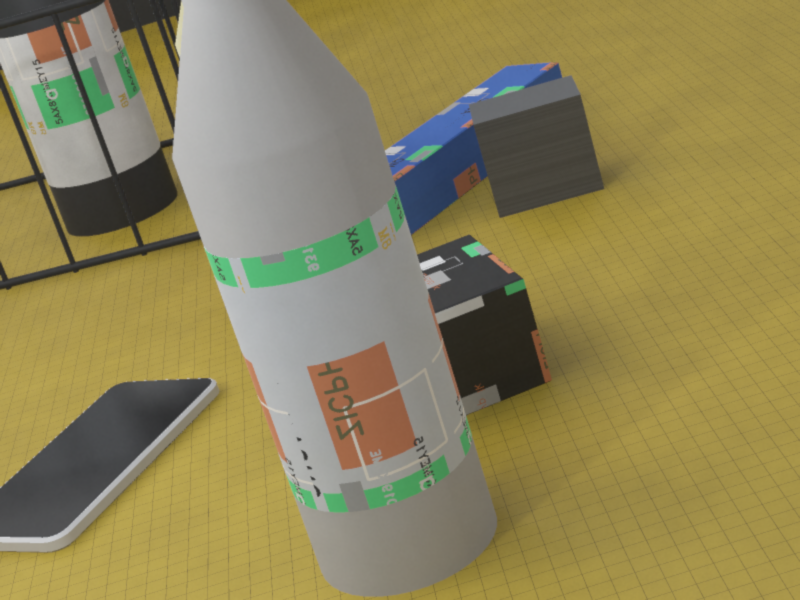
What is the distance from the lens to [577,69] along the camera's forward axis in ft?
3.98

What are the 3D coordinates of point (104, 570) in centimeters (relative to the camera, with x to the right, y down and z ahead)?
(-13.2, 12.1, 71.4)

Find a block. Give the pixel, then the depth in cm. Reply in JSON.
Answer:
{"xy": [536, 146], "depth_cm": 95.6}

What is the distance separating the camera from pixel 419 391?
0.61 m

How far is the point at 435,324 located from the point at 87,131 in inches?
23.26

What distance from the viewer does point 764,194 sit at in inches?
35.02

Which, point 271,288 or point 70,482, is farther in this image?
point 70,482

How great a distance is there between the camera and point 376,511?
615 mm

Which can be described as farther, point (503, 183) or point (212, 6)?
point (503, 183)

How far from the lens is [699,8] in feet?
4.16

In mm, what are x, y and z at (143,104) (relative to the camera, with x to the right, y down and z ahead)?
(-189, -144, 1180)

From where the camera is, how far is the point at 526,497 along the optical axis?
0.67 m

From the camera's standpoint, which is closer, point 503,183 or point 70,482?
point 70,482

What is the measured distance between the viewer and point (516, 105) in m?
0.96

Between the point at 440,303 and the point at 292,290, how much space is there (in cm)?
16.8

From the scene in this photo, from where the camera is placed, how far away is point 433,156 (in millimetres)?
1003

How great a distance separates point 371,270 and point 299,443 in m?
0.08

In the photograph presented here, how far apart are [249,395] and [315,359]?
25.8 cm
